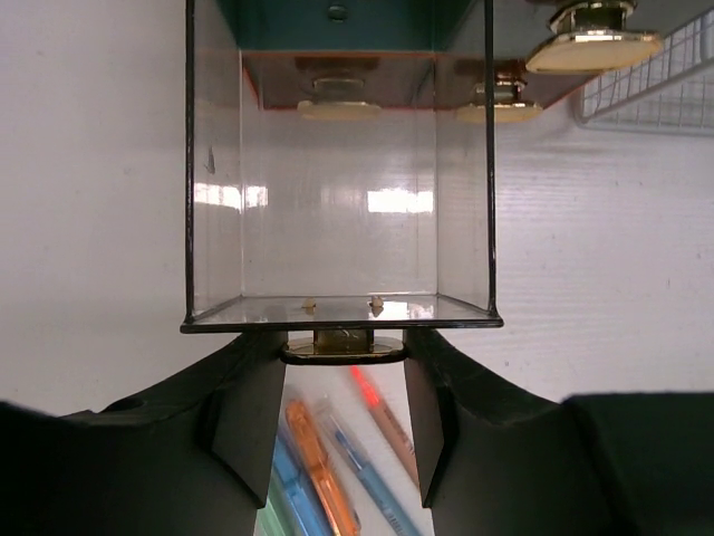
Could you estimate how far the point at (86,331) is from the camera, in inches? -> 9.5 in
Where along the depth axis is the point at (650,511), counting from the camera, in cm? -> 2.9 cm
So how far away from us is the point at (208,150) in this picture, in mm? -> 127 mm
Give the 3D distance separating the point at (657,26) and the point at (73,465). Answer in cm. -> 19.8 cm
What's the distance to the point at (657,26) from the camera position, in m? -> 0.148 m
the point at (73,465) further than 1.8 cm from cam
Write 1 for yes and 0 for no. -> 1
